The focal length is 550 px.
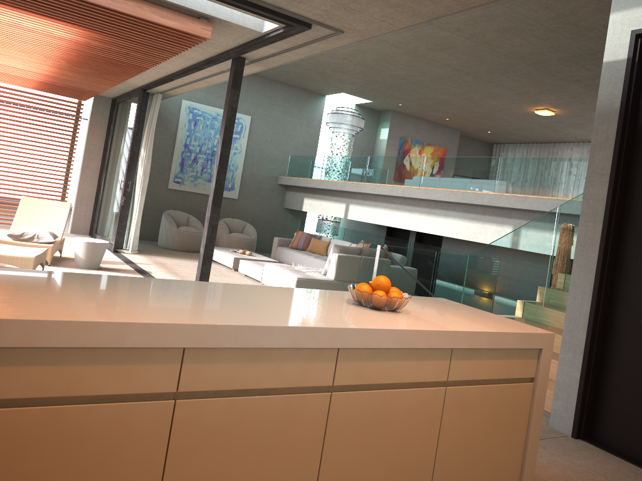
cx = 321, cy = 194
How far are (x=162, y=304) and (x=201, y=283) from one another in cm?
59

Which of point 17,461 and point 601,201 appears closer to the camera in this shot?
point 17,461

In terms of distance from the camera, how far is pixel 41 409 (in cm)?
159

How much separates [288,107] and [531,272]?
9.22 metres

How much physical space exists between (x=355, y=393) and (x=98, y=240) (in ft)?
21.9

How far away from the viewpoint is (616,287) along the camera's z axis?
4.00 meters

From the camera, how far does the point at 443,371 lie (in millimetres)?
2427

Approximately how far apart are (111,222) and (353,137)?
21.9 ft

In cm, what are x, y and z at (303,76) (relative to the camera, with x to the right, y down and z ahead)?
(-42, -274, 1292)

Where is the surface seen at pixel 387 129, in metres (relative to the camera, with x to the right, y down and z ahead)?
(1.82, -1.76, 15.23)

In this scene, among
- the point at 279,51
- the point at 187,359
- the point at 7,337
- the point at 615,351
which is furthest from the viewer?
the point at 279,51

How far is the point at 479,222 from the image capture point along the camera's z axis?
870cm

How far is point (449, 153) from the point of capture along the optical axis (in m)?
16.4

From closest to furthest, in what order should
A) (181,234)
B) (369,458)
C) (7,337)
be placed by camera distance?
(7,337) → (369,458) → (181,234)

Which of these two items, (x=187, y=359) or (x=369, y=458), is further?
(x=369, y=458)

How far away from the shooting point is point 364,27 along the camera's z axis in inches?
190

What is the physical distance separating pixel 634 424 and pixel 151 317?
11.6 ft

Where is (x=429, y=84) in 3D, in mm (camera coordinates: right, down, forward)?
(2304, -2329, 11804)

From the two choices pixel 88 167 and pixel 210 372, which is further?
pixel 88 167

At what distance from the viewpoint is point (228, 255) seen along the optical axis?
989 centimetres

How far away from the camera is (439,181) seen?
372 inches

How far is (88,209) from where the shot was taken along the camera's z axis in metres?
11.7

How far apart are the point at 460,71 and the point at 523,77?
114 cm
